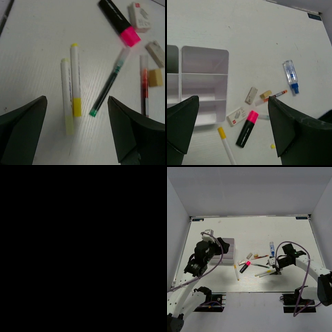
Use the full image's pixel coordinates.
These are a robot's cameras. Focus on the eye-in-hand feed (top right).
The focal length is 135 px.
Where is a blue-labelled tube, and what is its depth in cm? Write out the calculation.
Location: (290, 74)
Edges: (286, 60), (296, 93)
Size in pixels = √((296 − 286)² + (93 − 60)²) = 34 px
Actual size ≈ 13.0 cm
Depth = focal length × actual size ÷ size in pixels = 135 × 13.0 ÷ 34 = 51.6 cm
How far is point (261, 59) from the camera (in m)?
0.491
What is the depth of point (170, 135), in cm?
8.9
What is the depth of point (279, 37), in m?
0.565
